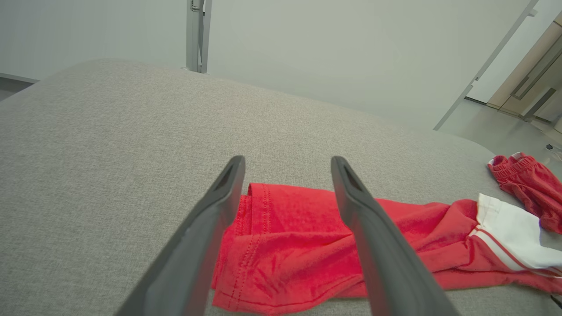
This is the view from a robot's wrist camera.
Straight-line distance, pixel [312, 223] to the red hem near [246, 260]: 0.072 m.
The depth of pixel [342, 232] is 0.186 m.
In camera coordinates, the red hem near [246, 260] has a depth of 0.147 m.
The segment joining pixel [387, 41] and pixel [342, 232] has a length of 0.684 m.
